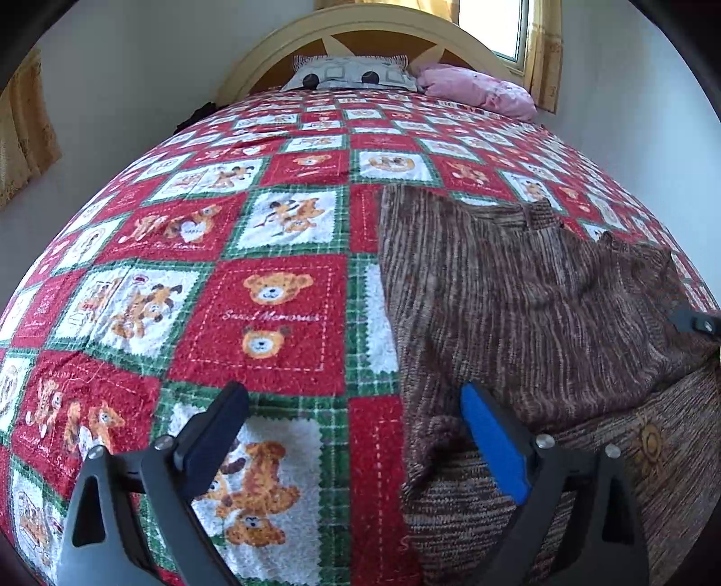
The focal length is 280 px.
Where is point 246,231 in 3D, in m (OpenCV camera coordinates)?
(-0.083, -0.059, 0.198)

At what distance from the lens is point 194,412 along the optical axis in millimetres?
107

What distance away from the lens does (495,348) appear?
0.124 metres

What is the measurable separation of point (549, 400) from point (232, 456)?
0.491 ft

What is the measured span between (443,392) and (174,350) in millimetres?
138

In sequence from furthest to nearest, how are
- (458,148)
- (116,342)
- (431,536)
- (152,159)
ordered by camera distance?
(152,159), (458,148), (116,342), (431,536)

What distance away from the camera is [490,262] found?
15.5 centimetres

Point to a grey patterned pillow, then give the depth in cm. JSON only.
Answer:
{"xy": [352, 76], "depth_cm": 92.1}

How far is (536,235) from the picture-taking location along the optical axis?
0.180 m

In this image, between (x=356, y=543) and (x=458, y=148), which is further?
(x=458, y=148)

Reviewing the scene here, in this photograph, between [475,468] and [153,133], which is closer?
[475,468]

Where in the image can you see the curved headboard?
(360,32)

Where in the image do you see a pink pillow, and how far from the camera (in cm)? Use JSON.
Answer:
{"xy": [477, 90], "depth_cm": 85.7}

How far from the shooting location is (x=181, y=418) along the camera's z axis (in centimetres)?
10.4

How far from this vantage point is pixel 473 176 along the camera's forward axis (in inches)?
10.58

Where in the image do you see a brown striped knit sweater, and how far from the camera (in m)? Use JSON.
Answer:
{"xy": [517, 307], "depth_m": 0.140}

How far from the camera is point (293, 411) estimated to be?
0.112 meters

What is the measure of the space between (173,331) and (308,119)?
0.547m

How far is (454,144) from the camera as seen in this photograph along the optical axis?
367 millimetres

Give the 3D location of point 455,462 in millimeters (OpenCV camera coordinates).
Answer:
(41, 62, 92)

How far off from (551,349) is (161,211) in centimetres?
35.0
